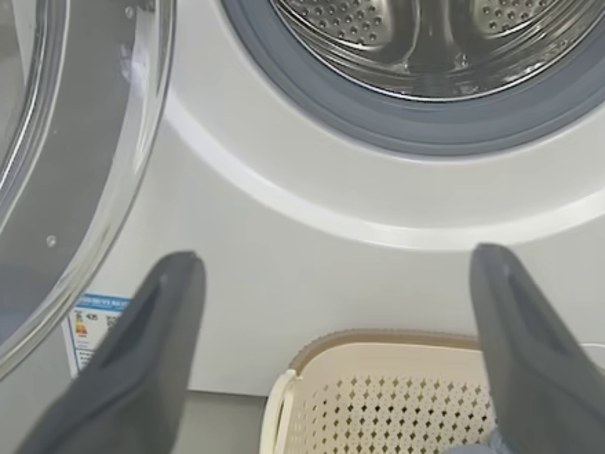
Input: Work out how far the cream basket @ (x=330, y=440) is from the camera's viewpoint. [m] Return JSON.
Output: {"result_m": 0.605}
Input: In this picture, how far from the camera is the surface at (x=583, y=29) (m)? Return JSON.
Output: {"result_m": 0.450}
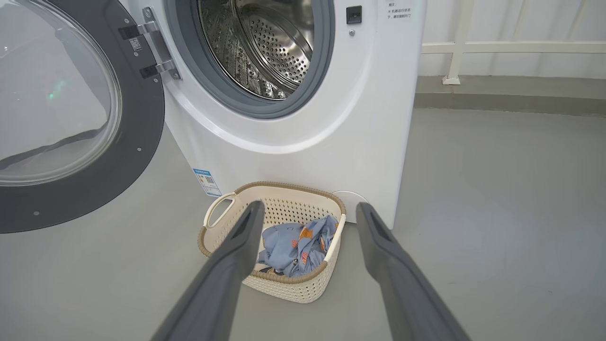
Input: Work out how far the basket @ (x=288, y=189) is from the camera's viewpoint. [m] Return JSON.
Output: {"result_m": 0.560}
Input: In this picture, how far from the camera is the white railing @ (x=454, y=62) (m)? Return JSON.
Output: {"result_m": 0.913}
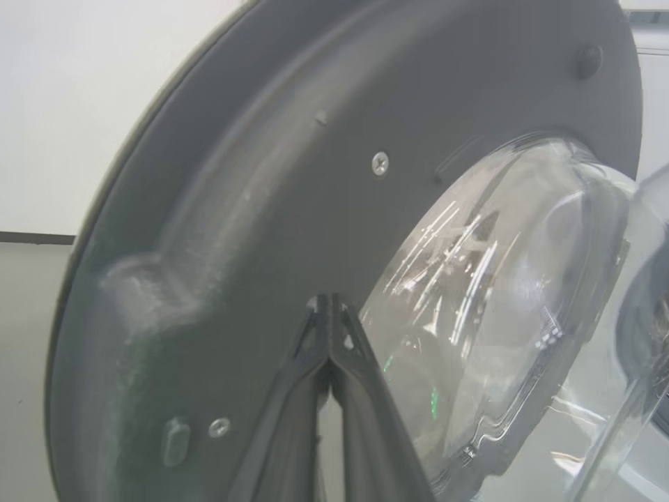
Input: Work out how far the surface at (x=664, y=482) is from the camera's viewpoint. [m] Return JSON.
Output: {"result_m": 0.386}
Input: In this picture, how far from the camera is the surface at (x=666, y=26) (m)? Return JSON.
Output: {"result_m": 0.282}
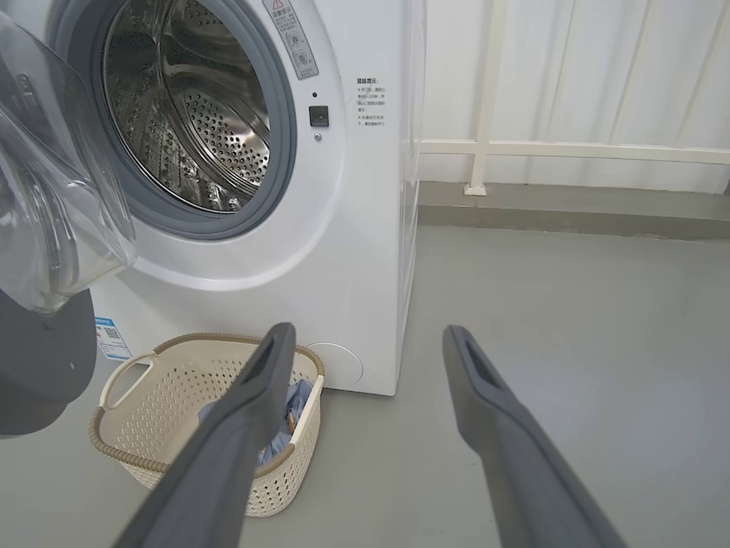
Input: Work out how far the blue label sticker @ (x=112, y=339) is from the camera's viewpoint. [m] Return JSON.
Output: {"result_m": 0.673}
Input: In this picture, how far from the camera is the surface at (x=724, y=487) (m)? Return JSON.
Output: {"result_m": 0.483}
